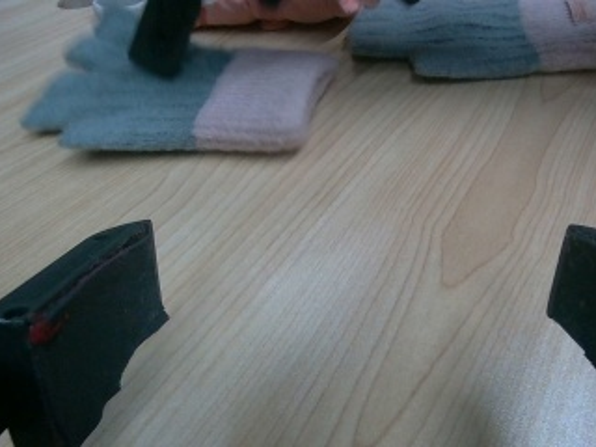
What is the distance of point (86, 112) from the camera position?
0.22m

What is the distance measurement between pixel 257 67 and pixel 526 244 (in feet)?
0.53

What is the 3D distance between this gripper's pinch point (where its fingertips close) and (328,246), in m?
0.04

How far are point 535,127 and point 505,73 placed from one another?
0.04 m

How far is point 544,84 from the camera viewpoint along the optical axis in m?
0.21

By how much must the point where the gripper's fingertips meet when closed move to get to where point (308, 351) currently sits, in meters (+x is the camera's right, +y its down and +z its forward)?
(-0.012, 0.032, 0.013)

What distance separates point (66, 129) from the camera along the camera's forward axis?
0.699ft

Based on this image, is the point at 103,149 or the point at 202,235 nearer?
the point at 202,235

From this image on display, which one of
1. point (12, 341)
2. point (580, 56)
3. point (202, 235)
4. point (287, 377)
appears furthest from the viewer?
point (580, 56)

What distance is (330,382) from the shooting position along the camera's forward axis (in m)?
0.12

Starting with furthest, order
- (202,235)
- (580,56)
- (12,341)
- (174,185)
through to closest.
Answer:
(580,56)
(174,185)
(202,235)
(12,341)

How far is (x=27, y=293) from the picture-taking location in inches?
2.53

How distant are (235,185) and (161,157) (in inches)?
1.84

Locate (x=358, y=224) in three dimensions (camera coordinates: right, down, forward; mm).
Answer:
(24, 0, 158)

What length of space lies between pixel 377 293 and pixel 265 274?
4.0cm

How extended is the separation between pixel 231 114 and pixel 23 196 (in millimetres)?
103

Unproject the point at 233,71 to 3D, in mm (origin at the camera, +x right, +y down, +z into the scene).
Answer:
(-35, -83, 222)

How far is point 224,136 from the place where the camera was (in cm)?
19.2

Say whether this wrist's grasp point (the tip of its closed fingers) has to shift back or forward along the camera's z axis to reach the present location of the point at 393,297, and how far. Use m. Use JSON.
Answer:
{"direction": "forward", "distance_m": 0.022}

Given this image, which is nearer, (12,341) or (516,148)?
(12,341)

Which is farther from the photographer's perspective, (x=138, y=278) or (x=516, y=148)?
(x=516, y=148)

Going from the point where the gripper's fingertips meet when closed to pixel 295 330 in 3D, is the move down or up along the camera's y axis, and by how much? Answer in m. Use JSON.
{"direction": "down", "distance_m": 0.027}

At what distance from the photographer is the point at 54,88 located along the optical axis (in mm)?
234

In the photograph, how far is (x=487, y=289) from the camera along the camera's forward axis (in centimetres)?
13.2

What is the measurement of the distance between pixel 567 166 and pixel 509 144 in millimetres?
26

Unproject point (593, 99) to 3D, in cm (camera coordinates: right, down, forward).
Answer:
(15.0, -6.3, 19.7)

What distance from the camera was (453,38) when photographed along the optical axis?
226 millimetres
